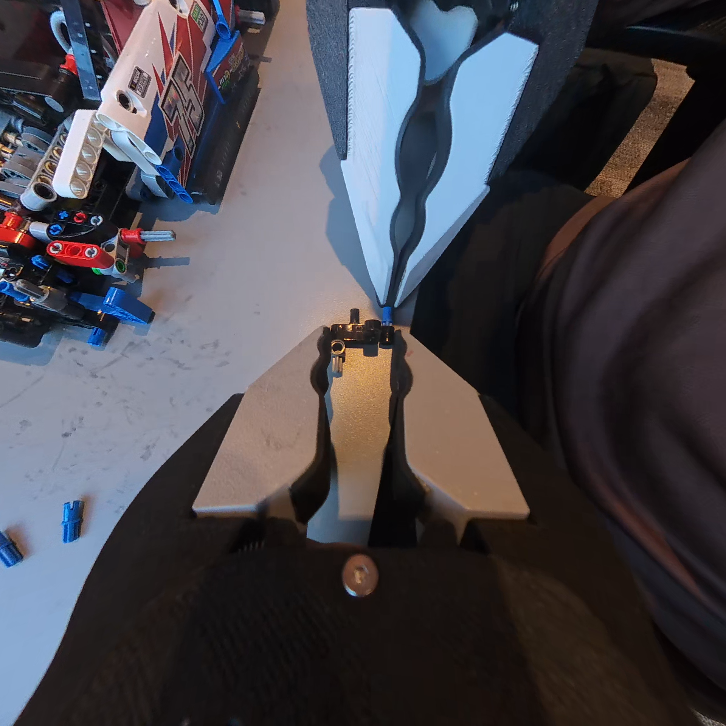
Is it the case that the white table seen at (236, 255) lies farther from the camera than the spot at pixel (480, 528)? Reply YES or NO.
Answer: YES
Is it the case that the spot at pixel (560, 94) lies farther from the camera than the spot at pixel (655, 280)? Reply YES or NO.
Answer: YES
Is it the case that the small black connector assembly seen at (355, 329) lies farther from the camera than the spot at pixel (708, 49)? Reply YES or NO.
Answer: NO
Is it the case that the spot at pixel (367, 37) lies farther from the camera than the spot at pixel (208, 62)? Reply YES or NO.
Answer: NO
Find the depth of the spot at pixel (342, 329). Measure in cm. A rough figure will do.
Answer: 15 cm
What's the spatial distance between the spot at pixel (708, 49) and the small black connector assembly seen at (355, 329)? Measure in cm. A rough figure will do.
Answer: 33 cm
